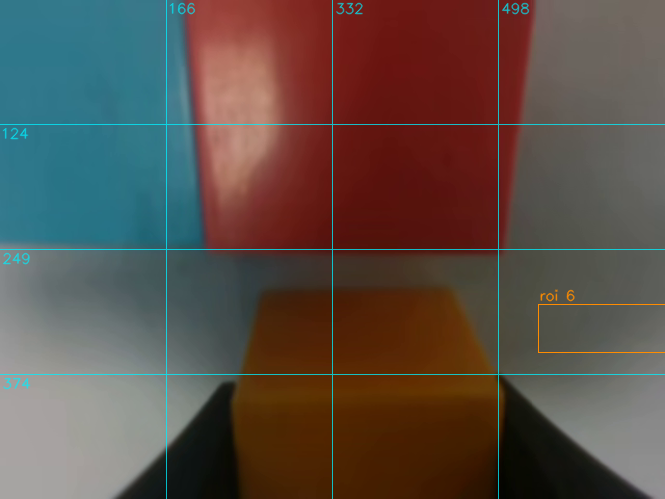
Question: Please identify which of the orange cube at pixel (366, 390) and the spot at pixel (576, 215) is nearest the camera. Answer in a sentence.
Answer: Comparing the orange cube at pixel (366, 390) with the spot at pixel (576, 215), the nearer to the camera is the orange cube at pixel (366, 390).

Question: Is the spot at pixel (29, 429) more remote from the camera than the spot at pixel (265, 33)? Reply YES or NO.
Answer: YES

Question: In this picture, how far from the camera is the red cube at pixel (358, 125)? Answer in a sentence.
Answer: The red cube at pixel (358, 125) sits 7.9 centimetres from the camera.

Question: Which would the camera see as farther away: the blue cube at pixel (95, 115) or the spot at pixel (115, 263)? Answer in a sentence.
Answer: Measured from the camera, the farther of the blue cube at pixel (95, 115) and the spot at pixel (115, 263) is the spot at pixel (115, 263).

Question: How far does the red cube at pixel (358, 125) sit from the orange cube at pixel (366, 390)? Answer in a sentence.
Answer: The orange cube at pixel (366, 390) and the red cube at pixel (358, 125) are 4.0 centimetres apart.

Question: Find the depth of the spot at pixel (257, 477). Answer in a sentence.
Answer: The estimated depth of the spot at pixel (257, 477) from the camera is 9.8 centimetres.

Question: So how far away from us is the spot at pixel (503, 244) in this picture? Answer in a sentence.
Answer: The spot at pixel (503, 244) appears at a camera distance of 8.4 centimetres.

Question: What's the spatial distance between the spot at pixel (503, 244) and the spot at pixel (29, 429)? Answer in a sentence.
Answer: As the crow flies, the spot at pixel (503, 244) to the spot at pixel (29, 429) is 11.9 centimetres.

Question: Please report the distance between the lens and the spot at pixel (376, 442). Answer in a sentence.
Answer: Relative to the camera, the spot at pixel (376, 442) sits at a depth of 9.6 centimetres.

